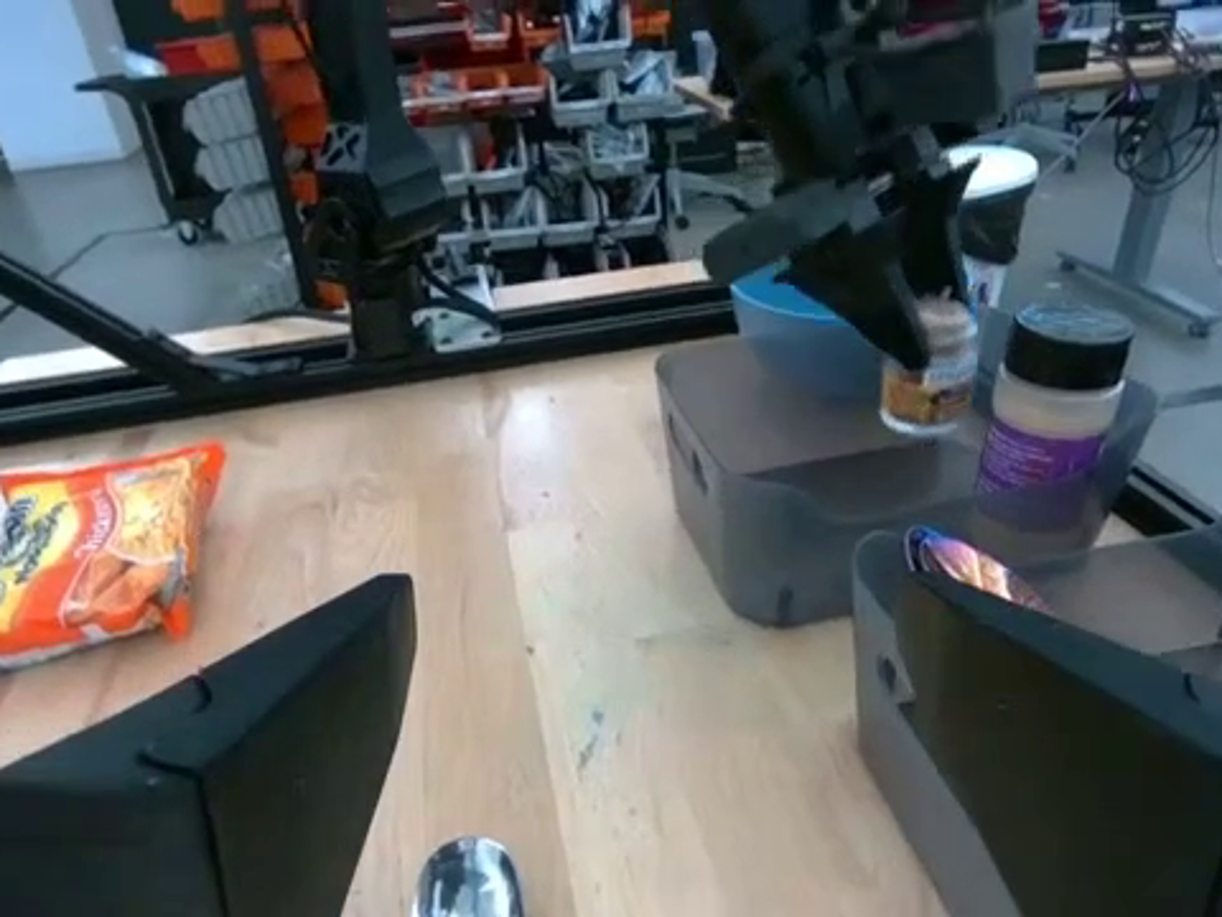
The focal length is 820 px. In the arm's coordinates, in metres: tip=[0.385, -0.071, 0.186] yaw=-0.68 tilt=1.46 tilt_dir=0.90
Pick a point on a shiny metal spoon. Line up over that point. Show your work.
Shiny metal spoon: pixel (472, 877)
Spot straight below the gripper: below the picture
Offset right in the picture ≈ -0.057 m
Offset up in the picture ≈ 0.079 m
Picture right, in the arm's axes = (cos(yaw), sin(yaw)) = (cos(-0.68), sin(-0.68)) = (0.778, -0.629)
Picture up, in the arm's axes = (-sin(yaw), cos(yaw)) = (0.629, 0.778)
Move = offset right · picture right + offset up · picture up = -0.057 · (0.778, -0.629) + 0.079 · (0.629, 0.778) = (0.005, 0.097) m
New position = tip + move = (0.385, -0.071) + (0.005, 0.097) = (0.390, 0.026) m
Length of the move = √(0.005² + 0.097²) = 0.097 m
Already lined up (within 0.02 m)? 0.097 ≥ 0.02, so no
